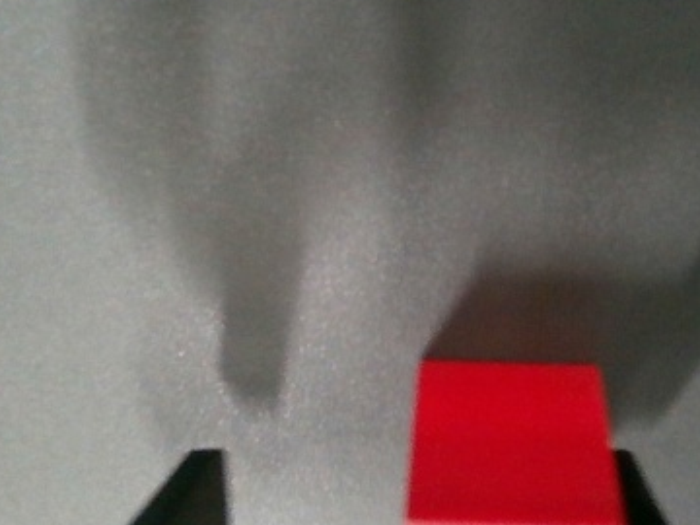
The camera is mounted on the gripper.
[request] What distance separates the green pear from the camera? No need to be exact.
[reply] I can't spot any green pear.
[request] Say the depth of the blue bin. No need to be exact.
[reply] This photo doesn't show any blue bin.
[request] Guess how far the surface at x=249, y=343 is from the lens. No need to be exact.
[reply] ~0.15 m
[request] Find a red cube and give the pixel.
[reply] x=512, y=492
